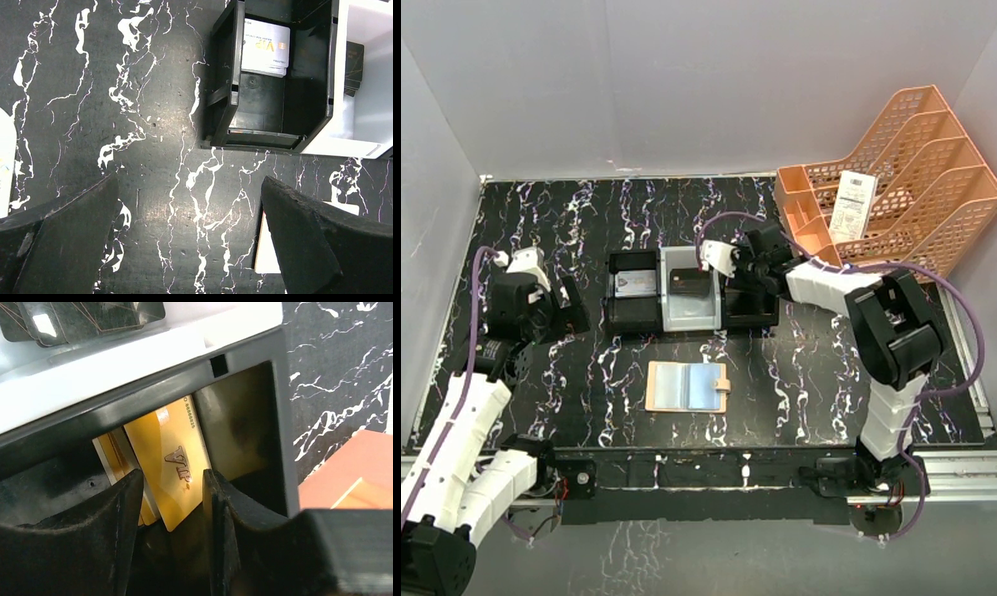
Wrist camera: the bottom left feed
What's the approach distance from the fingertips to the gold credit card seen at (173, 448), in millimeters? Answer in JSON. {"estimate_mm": 20}
